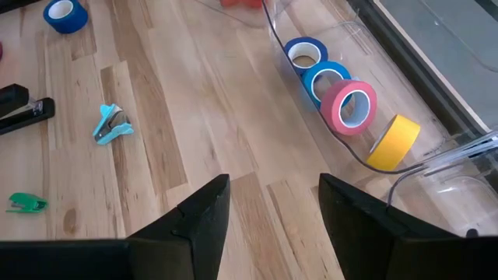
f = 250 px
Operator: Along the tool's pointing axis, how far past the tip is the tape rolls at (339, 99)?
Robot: Approx. 178 millimeters
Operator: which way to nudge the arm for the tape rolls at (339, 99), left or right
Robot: Right
